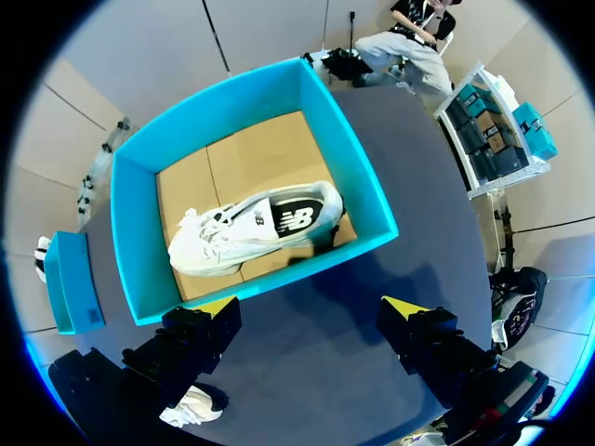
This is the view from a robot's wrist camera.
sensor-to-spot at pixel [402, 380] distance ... 30 centimetres
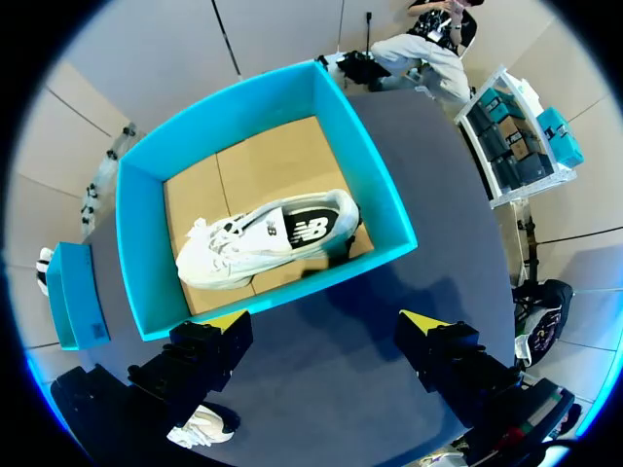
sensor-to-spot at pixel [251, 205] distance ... 33 centimetres
